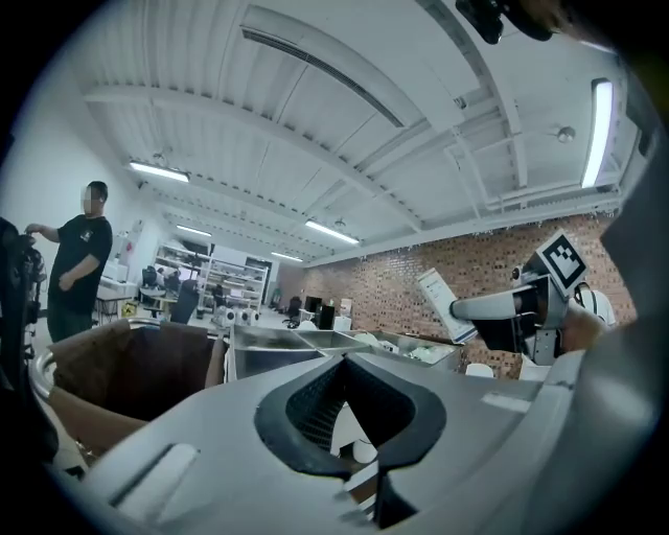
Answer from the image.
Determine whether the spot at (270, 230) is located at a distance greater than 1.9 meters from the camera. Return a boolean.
true
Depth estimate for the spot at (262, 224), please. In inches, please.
About 156.8 inches from the camera.
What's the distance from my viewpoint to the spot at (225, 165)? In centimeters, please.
That's 192.2 centimeters.
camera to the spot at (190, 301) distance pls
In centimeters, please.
Roughly 144.5 centimeters from the viewpoint.
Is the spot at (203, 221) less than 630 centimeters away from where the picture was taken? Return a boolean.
true
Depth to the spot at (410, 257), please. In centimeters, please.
I'd estimate 281.6 centimeters.
